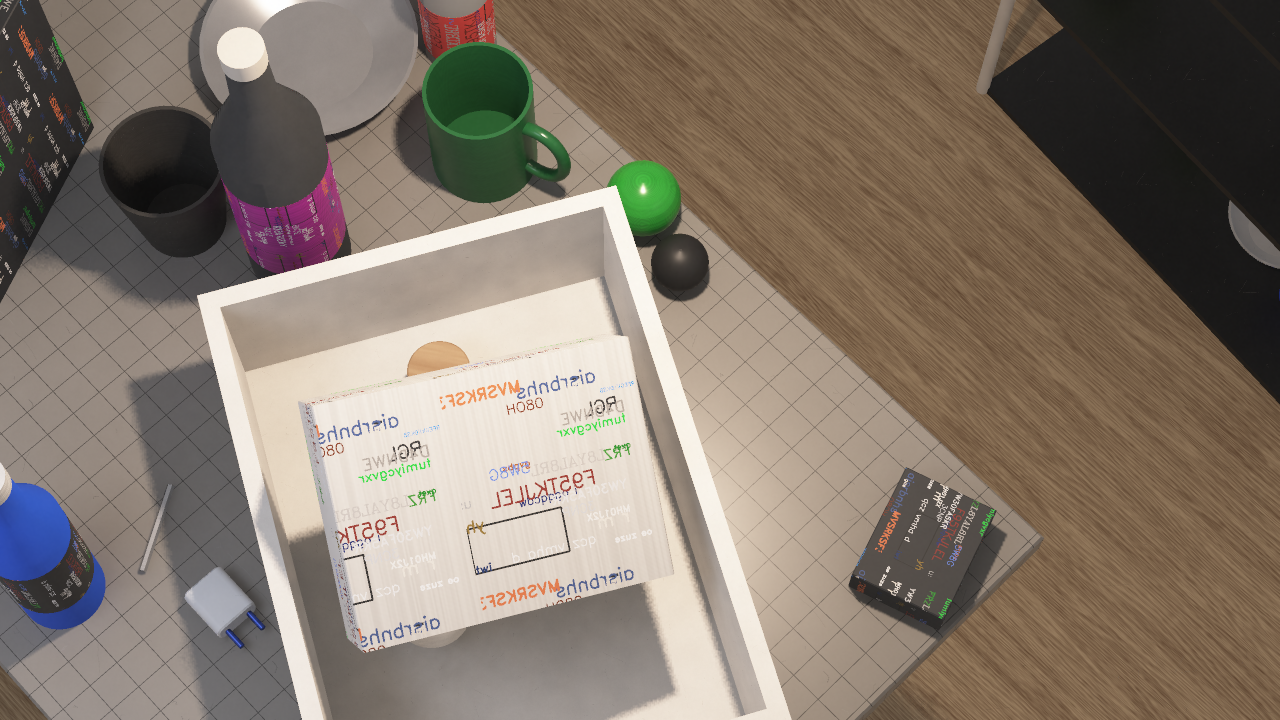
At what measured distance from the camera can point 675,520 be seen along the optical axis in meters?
1.675

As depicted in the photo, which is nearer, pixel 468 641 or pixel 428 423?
pixel 428 423

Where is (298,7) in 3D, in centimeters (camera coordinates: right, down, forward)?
(-26.7, -27.6, 183.3)

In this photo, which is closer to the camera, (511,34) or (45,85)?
(45,85)

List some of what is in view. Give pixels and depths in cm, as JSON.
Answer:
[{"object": "box", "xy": [922, 548], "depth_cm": 164.2}, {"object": "mug", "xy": [481, 106], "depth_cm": 179.4}]

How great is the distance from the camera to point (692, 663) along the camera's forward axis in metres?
1.635

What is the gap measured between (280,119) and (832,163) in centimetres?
136.6

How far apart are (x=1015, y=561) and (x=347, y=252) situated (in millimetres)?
538

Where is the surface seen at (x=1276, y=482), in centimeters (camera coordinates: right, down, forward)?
(72.5, 14.0, 267.2)

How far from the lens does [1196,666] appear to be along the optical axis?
2.588m

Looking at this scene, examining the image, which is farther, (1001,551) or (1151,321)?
(1151,321)

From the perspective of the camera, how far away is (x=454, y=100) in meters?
1.770

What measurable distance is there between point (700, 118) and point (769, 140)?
88 mm

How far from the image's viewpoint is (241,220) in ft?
5.401

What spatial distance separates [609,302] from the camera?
1.740 m

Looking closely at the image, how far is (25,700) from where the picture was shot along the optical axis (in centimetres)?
256.3

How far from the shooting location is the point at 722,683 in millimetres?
1630

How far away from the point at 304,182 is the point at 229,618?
308mm
